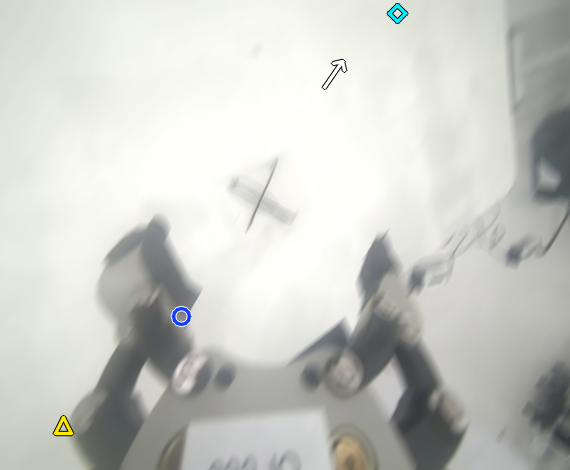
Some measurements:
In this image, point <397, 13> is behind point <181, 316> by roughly 0.224 m.
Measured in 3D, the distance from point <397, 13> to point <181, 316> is 0.469 m.
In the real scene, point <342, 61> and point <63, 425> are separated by 0.579 m, point to point.
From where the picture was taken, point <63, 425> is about 0.220 m away.
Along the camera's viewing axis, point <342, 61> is 0.285 m out.
